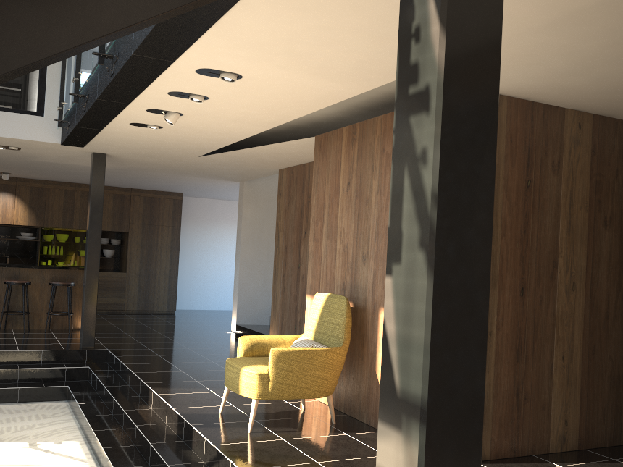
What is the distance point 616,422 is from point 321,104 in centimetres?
358

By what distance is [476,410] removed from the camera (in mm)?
1458

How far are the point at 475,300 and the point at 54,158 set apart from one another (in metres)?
9.25

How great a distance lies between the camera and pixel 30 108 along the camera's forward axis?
84.7 ft

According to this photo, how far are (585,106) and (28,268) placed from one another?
8.58 meters

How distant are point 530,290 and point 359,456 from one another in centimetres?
179

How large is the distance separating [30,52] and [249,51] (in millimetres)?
2271

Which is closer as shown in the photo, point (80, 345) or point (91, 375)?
point (91, 375)

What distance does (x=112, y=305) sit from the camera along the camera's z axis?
13586mm

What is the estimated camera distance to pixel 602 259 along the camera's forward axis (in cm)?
528

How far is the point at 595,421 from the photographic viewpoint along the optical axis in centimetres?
524

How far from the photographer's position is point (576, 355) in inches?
203

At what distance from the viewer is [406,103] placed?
1.52 m

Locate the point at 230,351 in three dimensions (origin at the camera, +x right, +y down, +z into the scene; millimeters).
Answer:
(-1170, 1694, 9162)

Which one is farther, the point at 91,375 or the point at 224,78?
the point at 91,375

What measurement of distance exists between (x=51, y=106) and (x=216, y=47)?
4.95m

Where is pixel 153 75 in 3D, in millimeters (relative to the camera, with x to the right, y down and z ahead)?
(-1151, -1153, 4673)

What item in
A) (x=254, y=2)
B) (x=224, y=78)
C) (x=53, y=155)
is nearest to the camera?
(x=254, y=2)

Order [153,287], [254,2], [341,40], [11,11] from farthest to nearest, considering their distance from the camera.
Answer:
[153,287] → [341,40] → [254,2] → [11,11]

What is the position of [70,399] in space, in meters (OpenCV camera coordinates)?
(-2.90, 2.00, 7.63)

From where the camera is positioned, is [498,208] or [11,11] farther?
[498,208]

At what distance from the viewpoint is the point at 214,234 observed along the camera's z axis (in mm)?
15573

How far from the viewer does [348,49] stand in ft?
12.9
